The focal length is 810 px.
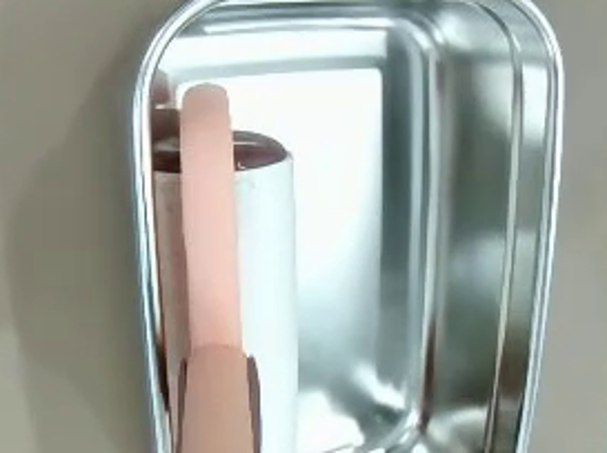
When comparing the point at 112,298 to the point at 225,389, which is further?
the point at 112,298

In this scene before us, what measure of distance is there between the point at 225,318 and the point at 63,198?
0.084 meters

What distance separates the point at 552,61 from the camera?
0.730ft

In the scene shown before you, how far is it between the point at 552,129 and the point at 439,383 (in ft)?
0.364

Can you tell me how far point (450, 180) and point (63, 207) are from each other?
12.9cm

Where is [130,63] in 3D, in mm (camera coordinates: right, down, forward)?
(-49, -48, 227)

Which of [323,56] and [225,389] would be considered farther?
[323,56]

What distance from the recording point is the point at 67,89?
220 mm

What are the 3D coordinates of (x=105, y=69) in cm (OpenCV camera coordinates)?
(-5.6, -4.5, 22.3)

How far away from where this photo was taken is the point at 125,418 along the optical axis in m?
0.254

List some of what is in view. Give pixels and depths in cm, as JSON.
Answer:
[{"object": "pan", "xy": [479, 240], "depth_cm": 26.8}]

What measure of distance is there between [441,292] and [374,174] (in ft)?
0.163

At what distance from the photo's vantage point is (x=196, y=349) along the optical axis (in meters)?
0.166

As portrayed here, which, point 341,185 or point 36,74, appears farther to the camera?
point 341,185

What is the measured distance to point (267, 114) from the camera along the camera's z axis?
0.251 meters

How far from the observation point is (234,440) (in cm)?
14.2

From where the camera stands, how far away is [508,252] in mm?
257

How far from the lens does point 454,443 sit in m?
0.285
